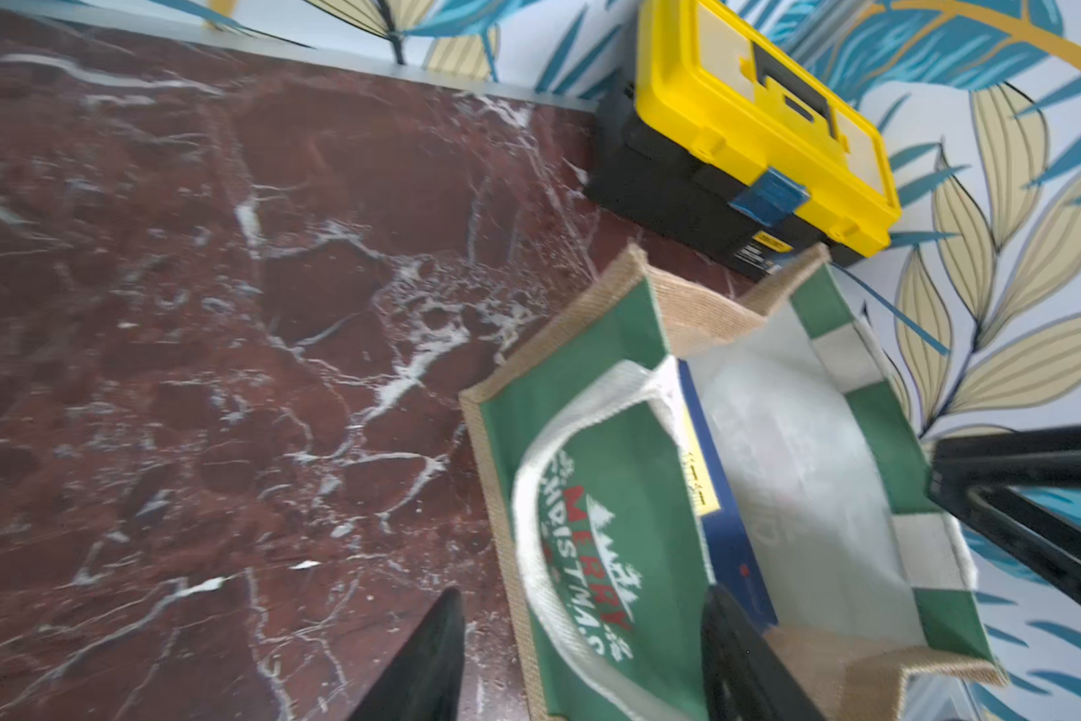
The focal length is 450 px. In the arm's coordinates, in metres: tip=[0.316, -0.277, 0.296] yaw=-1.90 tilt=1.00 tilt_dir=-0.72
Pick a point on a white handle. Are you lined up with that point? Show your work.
White handle: pixel (628, 384)
Spot straight below the gripper: (380, 576)
Gap right in the image ≈ 0.052 m
Gap up in the image ≈ 0.072 m
Image right, in the arm's axes = (cos(yaw), sin(yaw)) = (cos(-1.90), sin(-1.90)) = (-0.323, -0.946)
Image up, in the arm's axes = (-sin(yaw), cos(yaw)) = (0.946, -0.323)
Move = gap right × image right + gap up × image up = 0.052 × (-0.323, -0.946) + 0.072 × (0.946, -0.323) = (0.051, -0.072) m
New position = tip + move = (0.316, -0.277) + (0.051, -0.072) = (0.367, -0.349) m
Distance to move = √(0.051² + (-0.072)²) = 0.088 m
Lined up (within 0.02 m)? 0.088 ≥ 0.02, so no
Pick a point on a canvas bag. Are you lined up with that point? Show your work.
Canvas bag: pixel (575, 415)
Spot straight below the gripper: (380, 576)
Gap right in the image ≈ 0.045 m
Gap up in the image ≈ 0.066 m
Image right, in the arm's axes = (cos(yaw), sin(yaw)) = (cos(-1.90), sin(-1.90)) = (-0.323, -0.946)
Image up, in the arm's axes = (-sin(yaw), cos(yaw)) = (0.946, -0.323)
Move = gap right × image right + gap up × image up = 0.045 × (-0.323, -0.946) + 0.066 × (0.946, -0.323) = (0.048, -0.064) m
New position = tip + move = (0.316, -0.277) + (0.048, -0.064) = (0.364, -0.341) m
Distance to move = √(0.048² + (-0.064)²) = 0.080 m
Lined up (within 0.02 m)? 0.080 ≥ 0.02, so no
